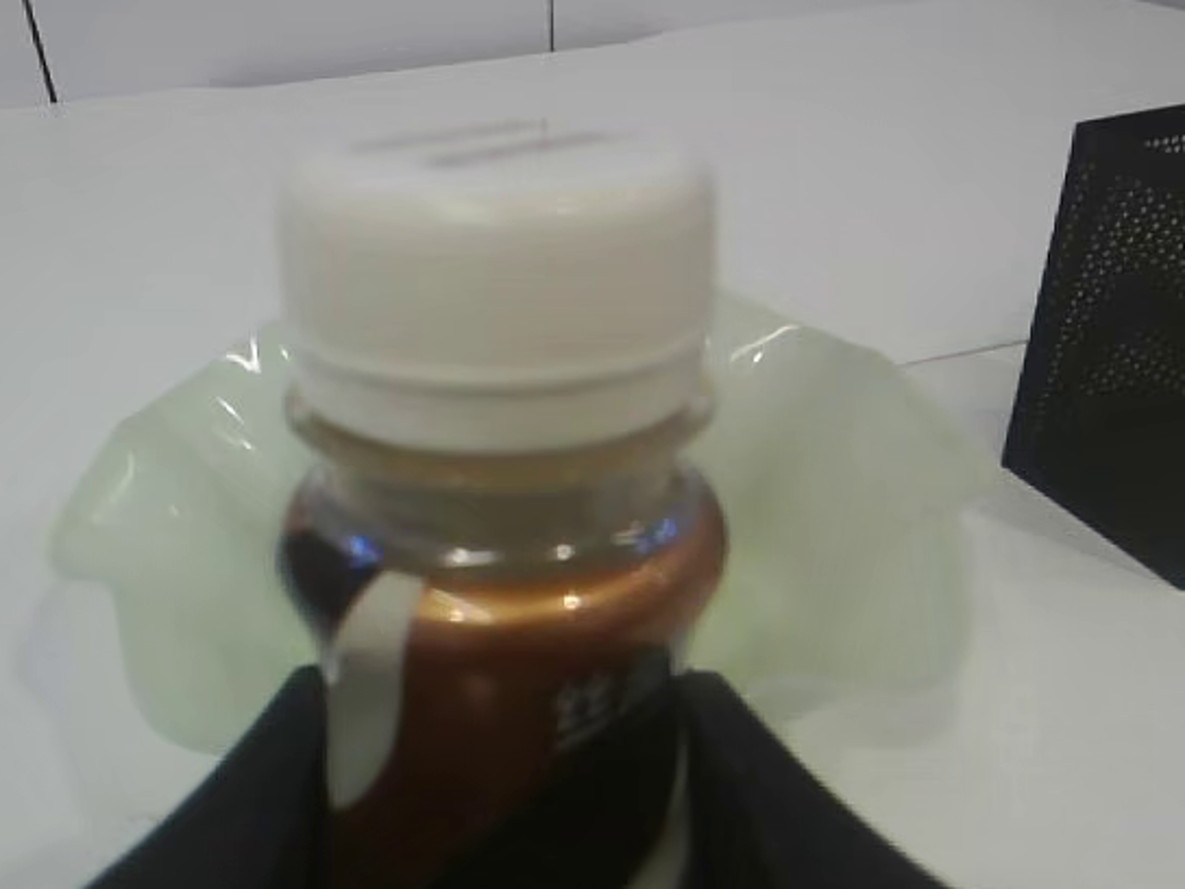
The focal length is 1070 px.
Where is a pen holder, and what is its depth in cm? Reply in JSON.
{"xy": [1094, 436], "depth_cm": 30.6}
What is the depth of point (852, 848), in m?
0.082
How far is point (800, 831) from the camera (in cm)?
8.4
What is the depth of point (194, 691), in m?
0.244
